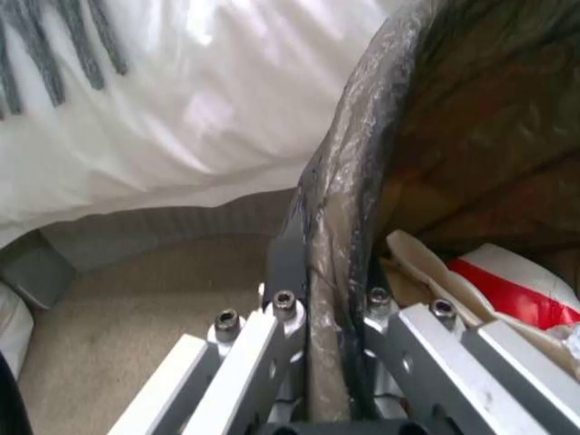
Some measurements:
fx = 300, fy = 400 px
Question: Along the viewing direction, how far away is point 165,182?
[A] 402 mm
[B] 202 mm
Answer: [A]

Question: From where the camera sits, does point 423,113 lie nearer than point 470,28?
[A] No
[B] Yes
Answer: [A]

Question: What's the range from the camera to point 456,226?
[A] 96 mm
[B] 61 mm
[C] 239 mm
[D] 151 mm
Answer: [C]

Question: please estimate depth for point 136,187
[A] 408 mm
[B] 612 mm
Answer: [A]

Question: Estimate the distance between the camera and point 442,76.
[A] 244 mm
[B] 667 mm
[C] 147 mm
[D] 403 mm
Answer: [C]

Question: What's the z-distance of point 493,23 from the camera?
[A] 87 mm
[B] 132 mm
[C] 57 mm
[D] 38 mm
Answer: [B]

